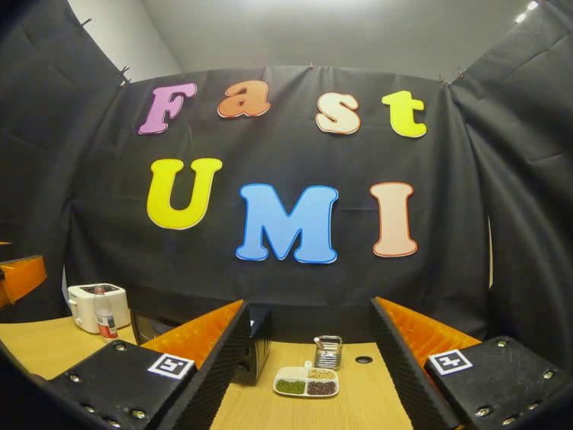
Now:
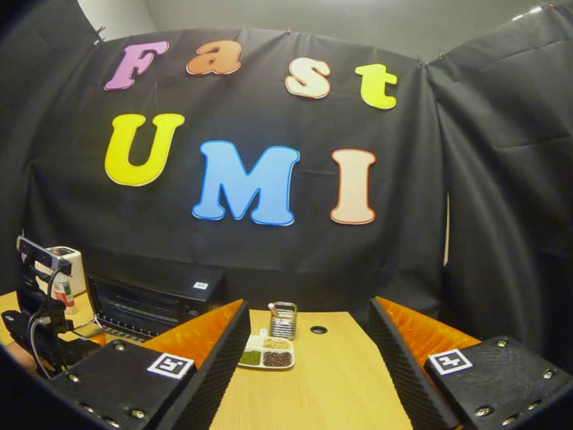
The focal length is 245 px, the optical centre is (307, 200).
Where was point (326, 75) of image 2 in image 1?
[354, 108]
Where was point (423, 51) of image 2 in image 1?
[443, 70]
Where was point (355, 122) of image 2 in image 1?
[389, 154]
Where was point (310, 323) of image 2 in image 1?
[356, 354]
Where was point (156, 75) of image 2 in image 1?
[189, 118]
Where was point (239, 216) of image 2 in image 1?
[282, 256]
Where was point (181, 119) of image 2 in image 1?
[218, 164]
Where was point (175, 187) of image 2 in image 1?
[219, 230]
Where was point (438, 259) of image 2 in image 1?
[483, 282]
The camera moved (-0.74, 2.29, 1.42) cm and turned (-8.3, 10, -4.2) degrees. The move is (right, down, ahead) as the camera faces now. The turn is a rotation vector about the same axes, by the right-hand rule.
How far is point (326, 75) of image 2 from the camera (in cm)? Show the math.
Match in image 1: (354, 108)
Lens distortion: too large to triangulate
Depth ≈ 86.4 cm
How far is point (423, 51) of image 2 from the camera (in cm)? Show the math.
Match in image 1: (443, 70)
Lens distortion: too large to triangulate
Depth ≈ 101.7 cm
